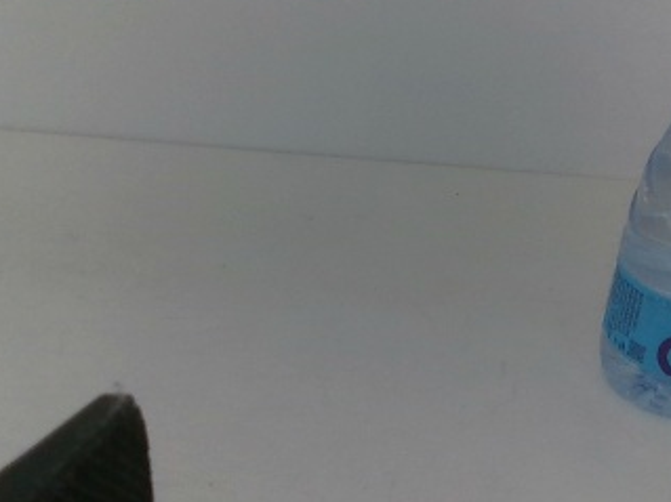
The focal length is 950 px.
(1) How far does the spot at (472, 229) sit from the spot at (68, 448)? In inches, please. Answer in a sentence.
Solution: A string stretched from the spot at (68, 448) to the spot at (472, 229) would measure 18.7 inches.
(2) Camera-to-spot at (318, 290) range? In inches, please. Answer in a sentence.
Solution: In this image, the depth of the spot at (318, 290) is roughly 19.4 inches.
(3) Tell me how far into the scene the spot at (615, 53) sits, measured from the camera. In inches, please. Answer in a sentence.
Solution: The distance between the lens and the spot at (615, 53) is 23.0 inches.
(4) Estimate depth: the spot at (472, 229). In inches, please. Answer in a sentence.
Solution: From where the picture was taken, the spot at (472, 229) is about 22.1 inches away.
